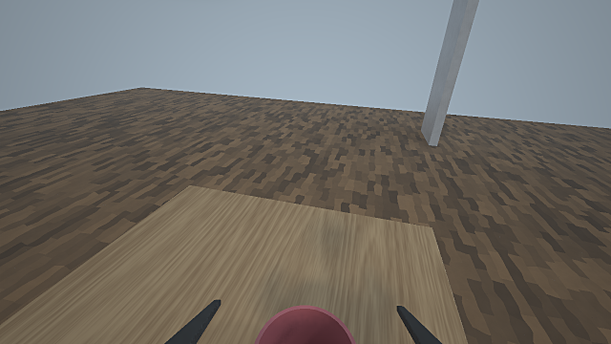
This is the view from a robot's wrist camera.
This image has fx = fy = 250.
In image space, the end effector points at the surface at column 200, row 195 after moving up.
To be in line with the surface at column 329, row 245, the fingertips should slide 1.3 inches right.
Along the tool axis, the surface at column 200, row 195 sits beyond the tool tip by 14.6 inches.
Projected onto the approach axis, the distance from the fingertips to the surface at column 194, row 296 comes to 6.3 inches.
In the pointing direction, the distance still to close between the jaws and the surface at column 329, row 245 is 10.1 inches.
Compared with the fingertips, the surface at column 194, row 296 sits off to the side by 5.8 inches left.
